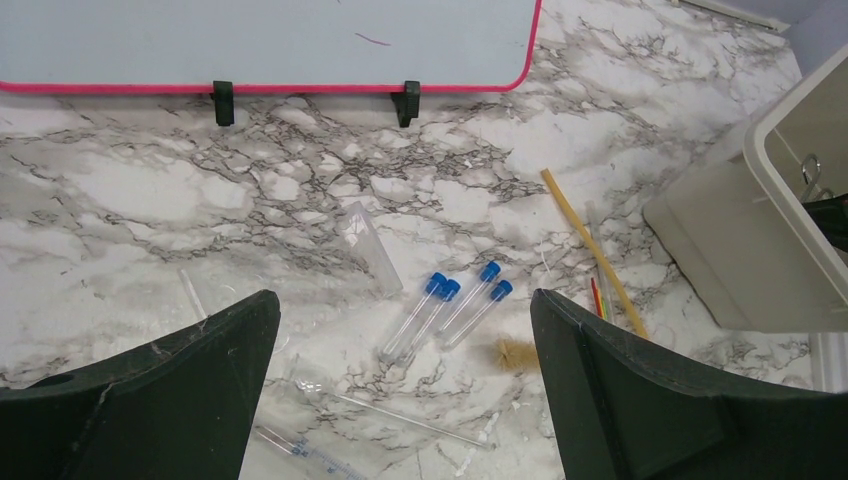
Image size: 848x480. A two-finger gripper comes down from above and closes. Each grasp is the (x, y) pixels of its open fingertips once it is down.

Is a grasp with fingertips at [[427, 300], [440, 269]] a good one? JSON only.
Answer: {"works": true}

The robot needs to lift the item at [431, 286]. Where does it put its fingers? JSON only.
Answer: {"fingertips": [[421, 257], [460, 317]]}

